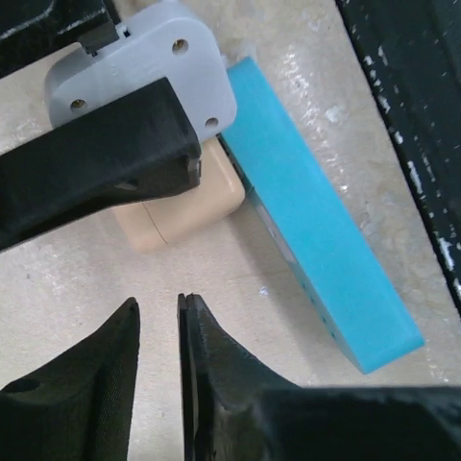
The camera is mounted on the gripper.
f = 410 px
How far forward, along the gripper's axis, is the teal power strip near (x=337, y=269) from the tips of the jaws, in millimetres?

31

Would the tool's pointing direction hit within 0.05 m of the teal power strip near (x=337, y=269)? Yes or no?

no

